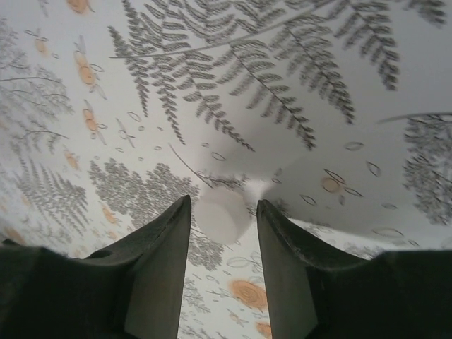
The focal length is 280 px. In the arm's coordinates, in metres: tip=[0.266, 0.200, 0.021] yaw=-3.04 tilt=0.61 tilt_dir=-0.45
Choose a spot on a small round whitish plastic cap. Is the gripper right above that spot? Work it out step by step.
Small round whitish plastic cap: at (222, 217)
Going straight down, the gripper lands at: (232, 195)
Error right in the picture ≈ -0.002 m
Error up in the picture ≈ -0.011 m
Picture right, in the arm's axes = (cos(yaw), sin(yaw)) = (cos(-3.04), sin(-3.04)) = (-0.995, -0.101)
Picture up, in the arm's axes = (-sin(yaw), cos(yaw)) = (0.101, -0.995)
Move = error right × picture right + error up × picture up = -0.002 × (-0.995, -0.101) + (-0.011) × (0.101, -0.995) = (0.001, 0.011) m
New position = tip + move = (0.266, 0.200) + (0.001, 0.011) = (0.267, 0.211) m
Distance to move = √(0.001² + 0.011²) = 0.011 m
Lined up (within 0.02 m)? 0.011 < 0.02, so yes
